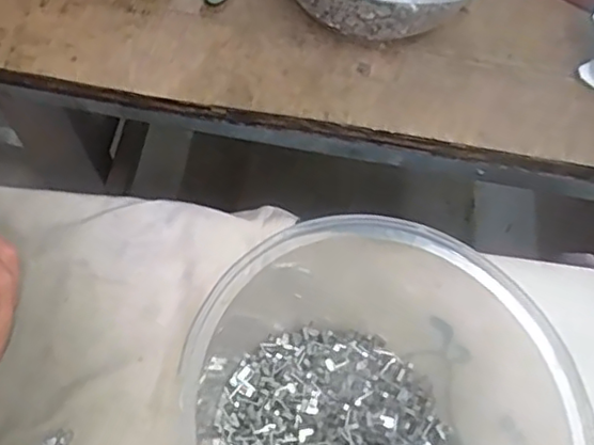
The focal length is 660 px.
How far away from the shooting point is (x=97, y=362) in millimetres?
287

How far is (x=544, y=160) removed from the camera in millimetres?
338

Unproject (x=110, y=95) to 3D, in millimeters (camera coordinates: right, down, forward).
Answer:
(-96, -65, 324)

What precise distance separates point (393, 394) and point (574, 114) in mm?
169

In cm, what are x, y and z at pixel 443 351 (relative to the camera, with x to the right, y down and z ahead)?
(6.7, 6.0, 32.4)

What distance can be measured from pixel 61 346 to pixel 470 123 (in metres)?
0.22

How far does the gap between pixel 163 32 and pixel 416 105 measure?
0.14m

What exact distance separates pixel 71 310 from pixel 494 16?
0.906 feet

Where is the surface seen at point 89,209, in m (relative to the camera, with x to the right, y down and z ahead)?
(-0.108, -0.007, 0.328)

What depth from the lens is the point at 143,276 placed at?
308mm

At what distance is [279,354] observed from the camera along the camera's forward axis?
300 millimetres

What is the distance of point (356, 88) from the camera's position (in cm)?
34.1

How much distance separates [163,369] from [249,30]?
7.02 inches

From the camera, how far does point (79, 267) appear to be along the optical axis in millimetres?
305

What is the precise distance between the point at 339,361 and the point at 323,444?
0.121ft

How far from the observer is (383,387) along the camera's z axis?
302 millimetres

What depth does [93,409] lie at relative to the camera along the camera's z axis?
27.9 cm

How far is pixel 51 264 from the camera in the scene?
30.4cm
